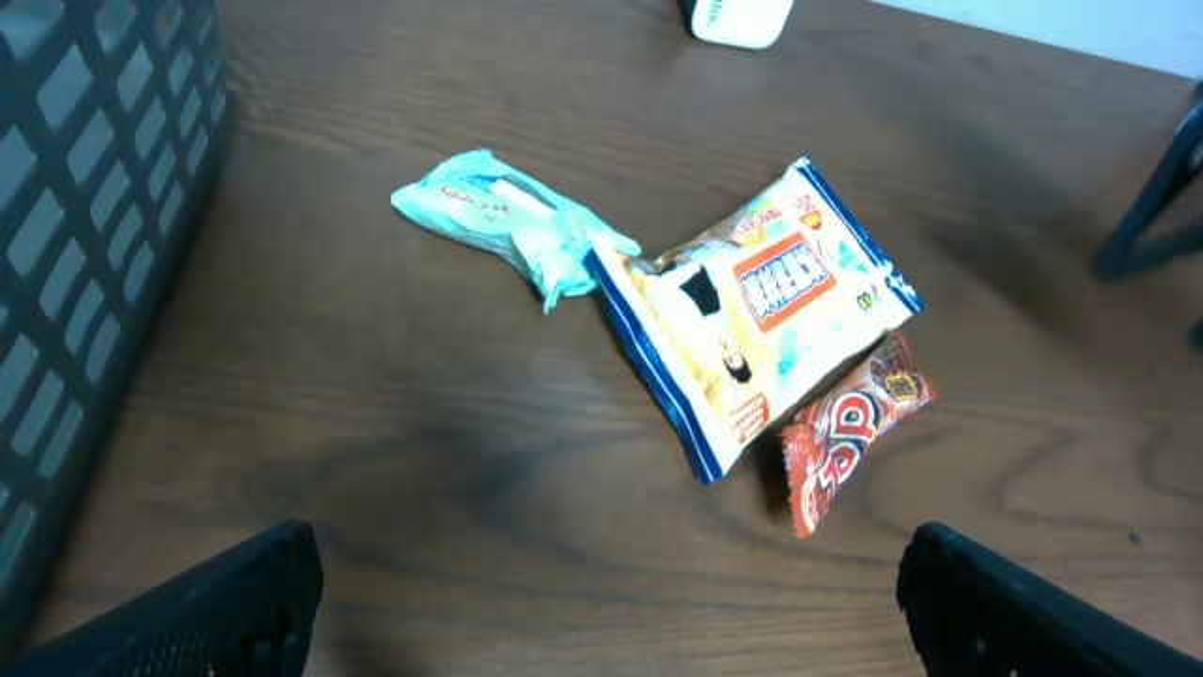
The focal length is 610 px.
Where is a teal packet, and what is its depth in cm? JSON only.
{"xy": [478, 200], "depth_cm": 34.1}
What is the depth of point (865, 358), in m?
0.391
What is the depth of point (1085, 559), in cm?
37.2
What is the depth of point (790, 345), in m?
0.345
